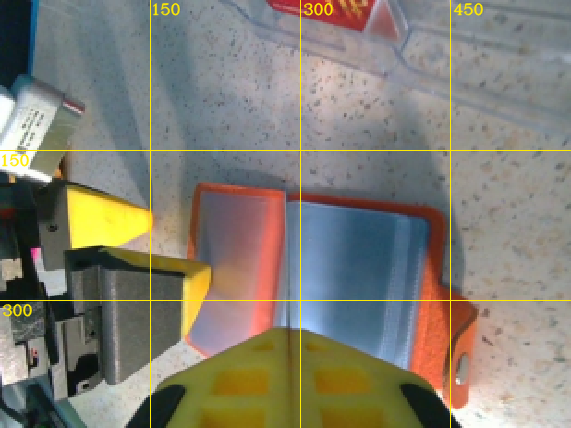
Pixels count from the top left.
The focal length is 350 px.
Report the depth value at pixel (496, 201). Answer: Around 0.126m.
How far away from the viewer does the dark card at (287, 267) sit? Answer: The depth is 0.183m.
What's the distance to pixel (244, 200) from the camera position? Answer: It's 0.206m away.
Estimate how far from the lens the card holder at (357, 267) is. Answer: I'd say 0.156m.
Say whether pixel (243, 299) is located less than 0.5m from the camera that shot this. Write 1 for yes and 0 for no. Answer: 1
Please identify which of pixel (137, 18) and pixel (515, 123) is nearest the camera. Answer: Pixel (515, 123), by the look of it.
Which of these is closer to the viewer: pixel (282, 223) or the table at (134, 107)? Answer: It's pixel (282, 223).
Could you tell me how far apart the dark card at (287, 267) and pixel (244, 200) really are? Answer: Approximately 0.050m.
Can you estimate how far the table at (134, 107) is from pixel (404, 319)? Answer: They're about 0.281m apart.
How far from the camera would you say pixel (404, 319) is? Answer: Roughly 0.142m from the viewpoint.
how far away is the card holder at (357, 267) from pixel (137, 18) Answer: Approximately 0.299m.
